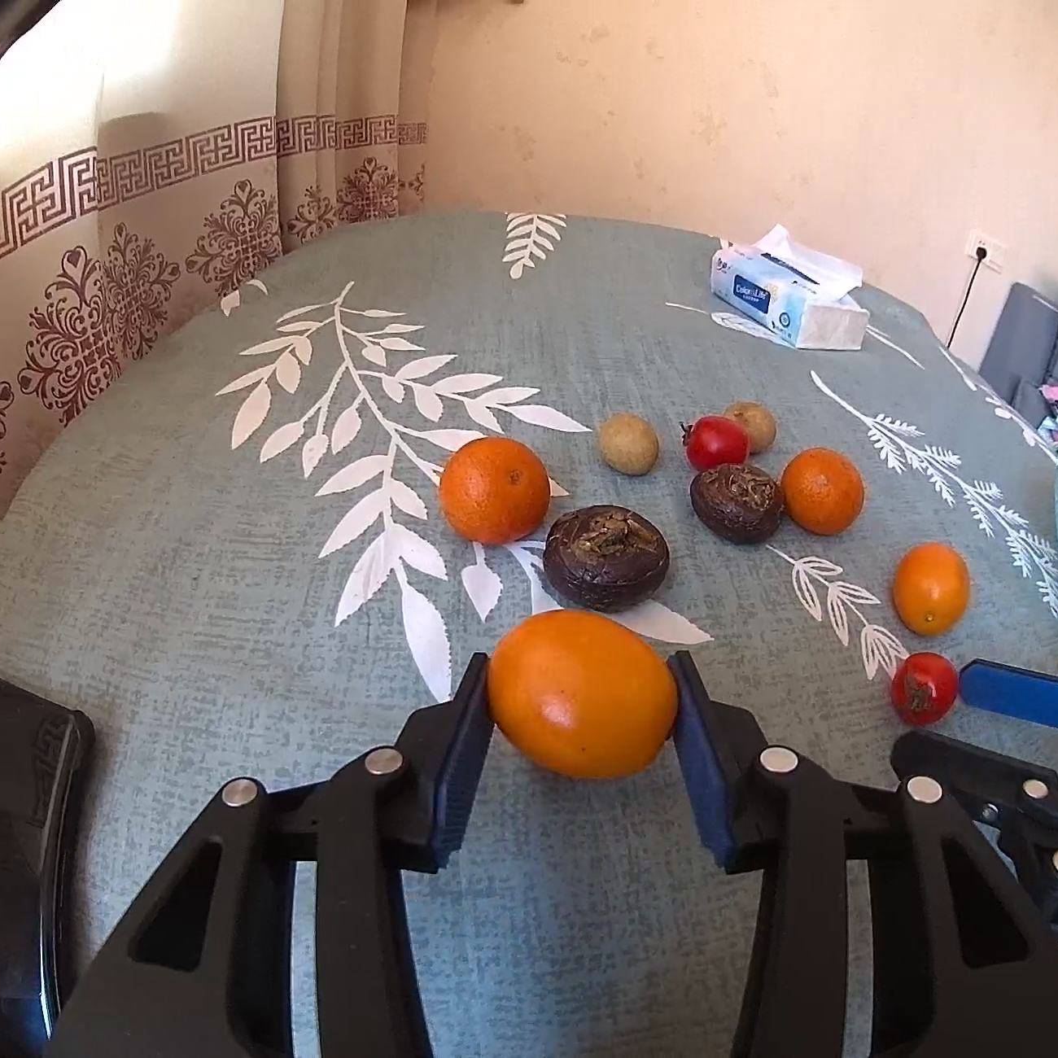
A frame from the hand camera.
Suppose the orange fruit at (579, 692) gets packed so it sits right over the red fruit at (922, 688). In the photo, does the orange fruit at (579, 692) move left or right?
right
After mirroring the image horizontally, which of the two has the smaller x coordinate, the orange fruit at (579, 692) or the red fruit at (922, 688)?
the red fruit
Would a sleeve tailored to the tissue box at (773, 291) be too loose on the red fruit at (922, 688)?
yes
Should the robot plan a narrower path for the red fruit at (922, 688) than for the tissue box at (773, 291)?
yes
